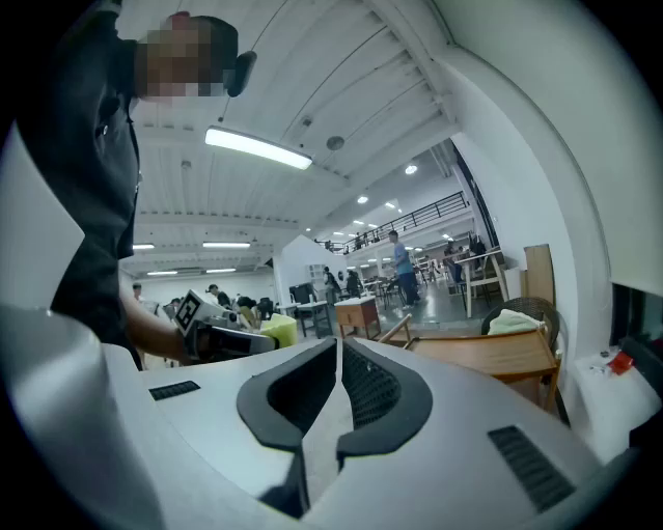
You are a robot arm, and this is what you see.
The spot at pixel x=360, y=156 has a depth from the camera of 2.05 m.
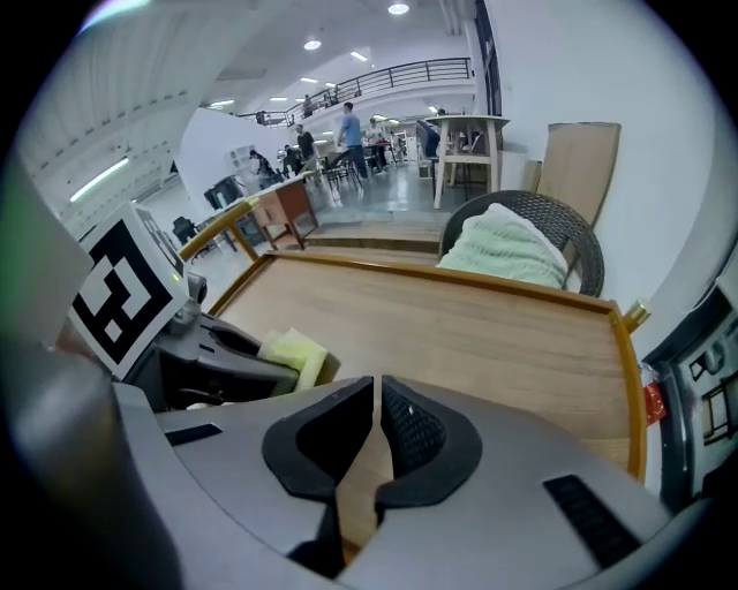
The green towel at x=507, y=255 has a depth from the camera of 0.41 m.
